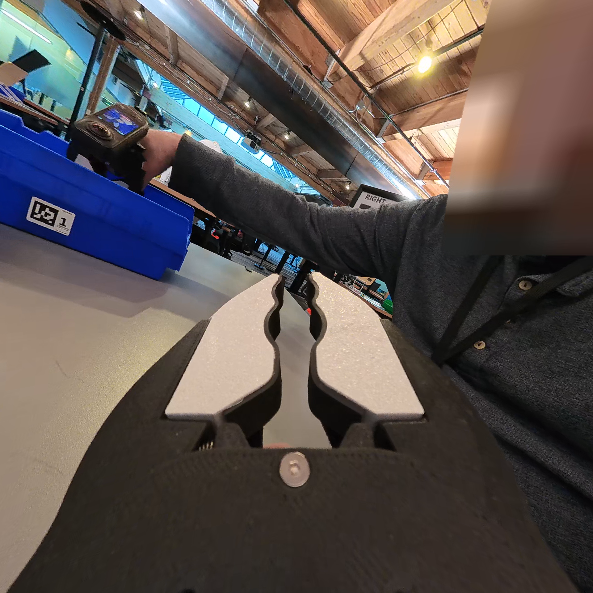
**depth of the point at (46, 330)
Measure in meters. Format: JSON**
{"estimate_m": 0.188}

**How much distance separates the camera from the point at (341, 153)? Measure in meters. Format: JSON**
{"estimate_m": 4.275}

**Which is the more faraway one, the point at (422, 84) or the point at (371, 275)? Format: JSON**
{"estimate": "point at (422, 84)"}

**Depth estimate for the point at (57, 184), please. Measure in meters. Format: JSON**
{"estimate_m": 0.282}

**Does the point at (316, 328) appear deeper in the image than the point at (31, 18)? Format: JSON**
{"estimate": false}

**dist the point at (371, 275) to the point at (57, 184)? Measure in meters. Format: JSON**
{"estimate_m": 0.491}

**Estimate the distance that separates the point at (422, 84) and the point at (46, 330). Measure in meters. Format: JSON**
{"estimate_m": 4.550}

